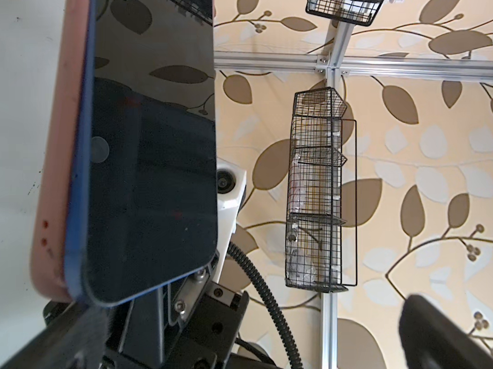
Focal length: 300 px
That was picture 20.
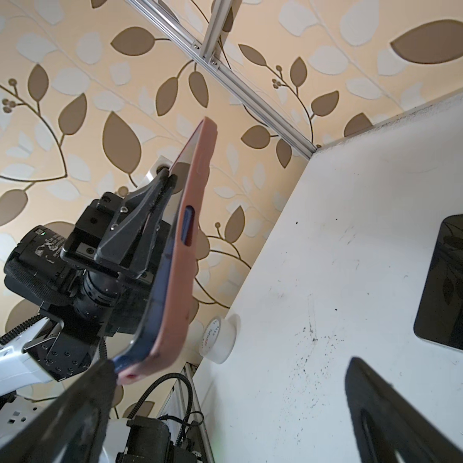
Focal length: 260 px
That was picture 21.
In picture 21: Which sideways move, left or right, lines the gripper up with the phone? Right
